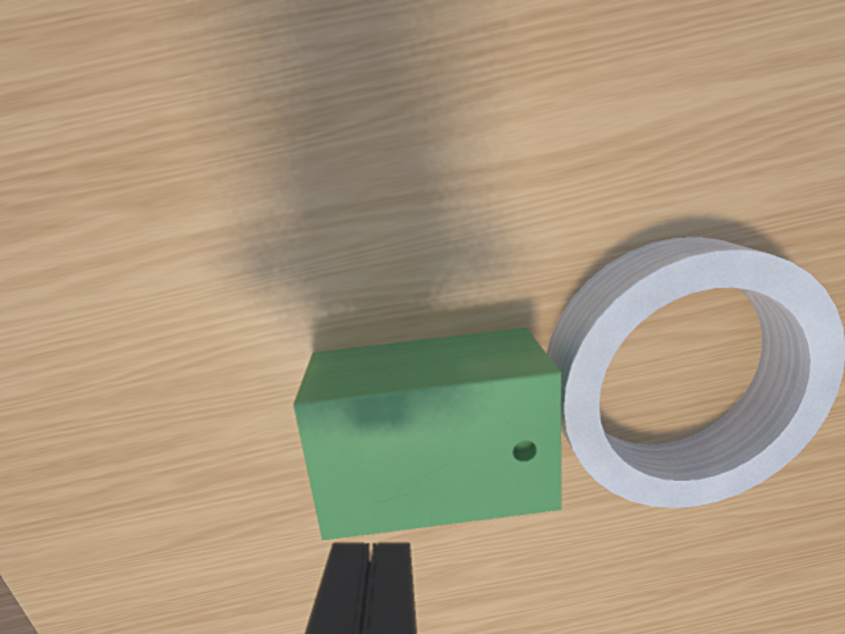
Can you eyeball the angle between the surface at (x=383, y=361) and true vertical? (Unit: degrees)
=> 0 degrees
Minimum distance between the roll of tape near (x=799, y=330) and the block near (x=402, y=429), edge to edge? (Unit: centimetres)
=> 0.6 cm
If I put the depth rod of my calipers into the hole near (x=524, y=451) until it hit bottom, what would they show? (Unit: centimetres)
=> 0.6 cm
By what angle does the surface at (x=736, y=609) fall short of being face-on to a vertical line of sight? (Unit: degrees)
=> 0 degrees
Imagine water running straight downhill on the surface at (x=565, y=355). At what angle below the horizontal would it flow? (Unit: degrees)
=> 90 degrees
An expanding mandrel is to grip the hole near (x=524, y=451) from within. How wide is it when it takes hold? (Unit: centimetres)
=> 0.8 cm
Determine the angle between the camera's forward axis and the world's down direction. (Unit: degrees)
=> 19 degrees
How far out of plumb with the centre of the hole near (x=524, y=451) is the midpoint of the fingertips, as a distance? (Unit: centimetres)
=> 4.7 cm
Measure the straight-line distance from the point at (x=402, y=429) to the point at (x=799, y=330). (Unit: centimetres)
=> 14.2 cm
